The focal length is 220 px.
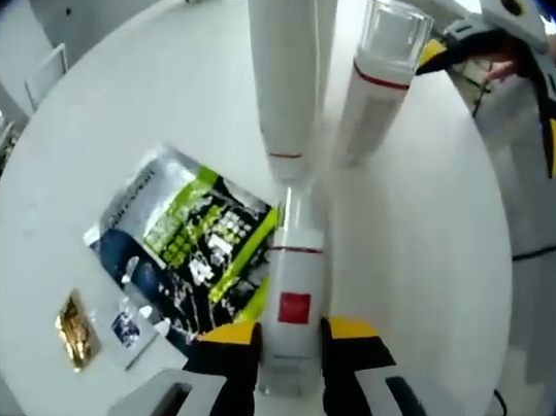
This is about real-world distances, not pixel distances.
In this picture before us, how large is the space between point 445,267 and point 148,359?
23.5 centimetres

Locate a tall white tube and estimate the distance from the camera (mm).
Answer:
(284, 66), 72 mm

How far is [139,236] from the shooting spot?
14.2 centimetres

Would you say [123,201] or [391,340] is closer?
[391,340]

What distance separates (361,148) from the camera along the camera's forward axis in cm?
13.2

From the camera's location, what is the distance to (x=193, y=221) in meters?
0.146

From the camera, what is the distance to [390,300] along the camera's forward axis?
124mm

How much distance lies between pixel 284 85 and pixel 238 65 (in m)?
0.201

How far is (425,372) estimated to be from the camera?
9.8 centimetres

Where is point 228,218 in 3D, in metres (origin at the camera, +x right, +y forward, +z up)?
(-0.033, 0.146, -0.007)

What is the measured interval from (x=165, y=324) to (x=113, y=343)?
6.2cm

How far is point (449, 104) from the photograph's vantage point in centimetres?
20.1

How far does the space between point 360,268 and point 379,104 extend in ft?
0.330

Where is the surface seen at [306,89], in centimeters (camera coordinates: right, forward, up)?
(1.2, 8.5, 5.2)

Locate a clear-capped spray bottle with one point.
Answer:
[374, 87]

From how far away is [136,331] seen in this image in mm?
116

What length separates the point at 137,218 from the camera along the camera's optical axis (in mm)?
148

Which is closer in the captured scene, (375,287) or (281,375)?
(281,375)

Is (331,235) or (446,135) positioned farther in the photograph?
(446,135)
